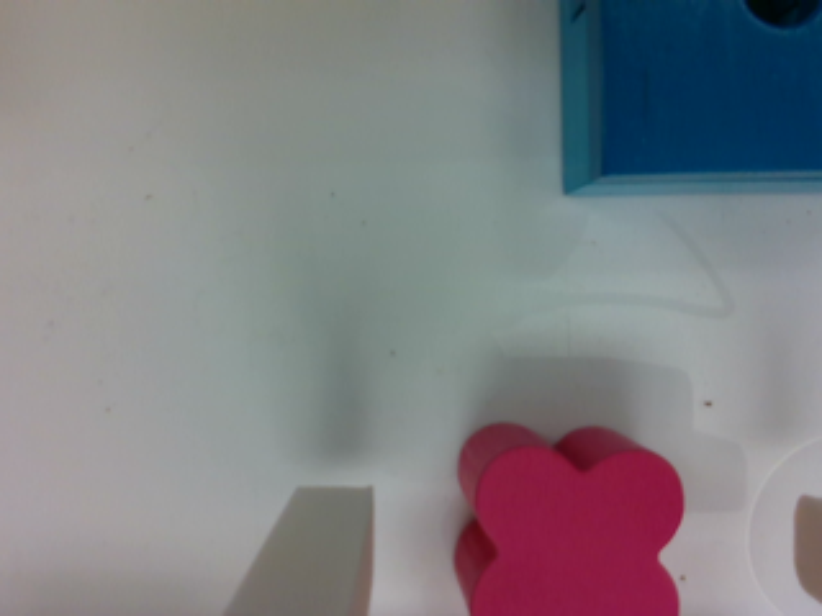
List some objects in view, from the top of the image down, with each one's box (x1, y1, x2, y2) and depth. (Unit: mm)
blue box: [560, 0, 822, 195], 144 mm
pink flower-shaped block: [455, 424, 683, 616], 148 mm

